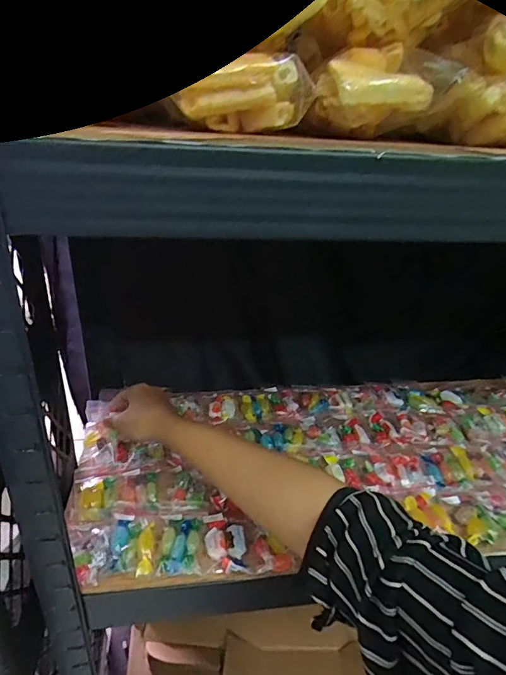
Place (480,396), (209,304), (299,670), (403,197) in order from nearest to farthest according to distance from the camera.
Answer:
(403,197), (299,670), (480,396), (209,304)

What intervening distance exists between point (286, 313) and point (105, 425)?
404 millimetres

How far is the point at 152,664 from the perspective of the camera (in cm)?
55.8

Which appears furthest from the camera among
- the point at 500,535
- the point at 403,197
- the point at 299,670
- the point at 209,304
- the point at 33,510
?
the point at 209,304

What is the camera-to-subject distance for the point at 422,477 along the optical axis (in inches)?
19.18

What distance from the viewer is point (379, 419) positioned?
0.590 meters

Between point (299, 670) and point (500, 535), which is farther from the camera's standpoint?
point (299, 670)

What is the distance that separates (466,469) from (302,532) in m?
0.289

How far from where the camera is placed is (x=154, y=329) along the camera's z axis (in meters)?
0.800

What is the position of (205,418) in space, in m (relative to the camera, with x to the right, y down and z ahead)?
(-0.065, 0.111, 0.587)

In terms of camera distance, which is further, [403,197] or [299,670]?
[299,670]

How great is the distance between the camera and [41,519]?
0.324 m

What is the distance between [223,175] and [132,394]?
1.063 ft

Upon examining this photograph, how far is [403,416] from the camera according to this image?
59.6cm

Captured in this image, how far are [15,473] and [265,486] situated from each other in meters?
0.180

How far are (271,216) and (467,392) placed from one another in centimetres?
55.1

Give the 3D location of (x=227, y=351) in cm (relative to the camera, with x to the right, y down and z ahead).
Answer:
(-4.9, 2.7, 83.1)

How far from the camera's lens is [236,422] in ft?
1.922

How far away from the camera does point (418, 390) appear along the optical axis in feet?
2.158

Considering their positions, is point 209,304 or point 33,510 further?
point 209,304

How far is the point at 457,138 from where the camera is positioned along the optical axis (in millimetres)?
282

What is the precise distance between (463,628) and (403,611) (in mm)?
38

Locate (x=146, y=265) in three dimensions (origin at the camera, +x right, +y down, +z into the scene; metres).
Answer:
(-0.188, -0.127, 0.762)
